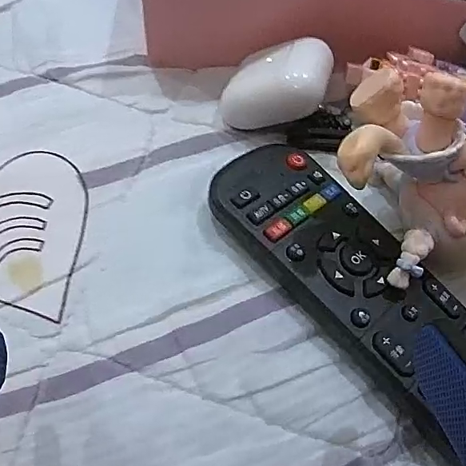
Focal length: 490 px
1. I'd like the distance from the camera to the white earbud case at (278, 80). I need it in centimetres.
It's roughly 18 cm from the lens.
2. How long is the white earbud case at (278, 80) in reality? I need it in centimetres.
close to 5 cm
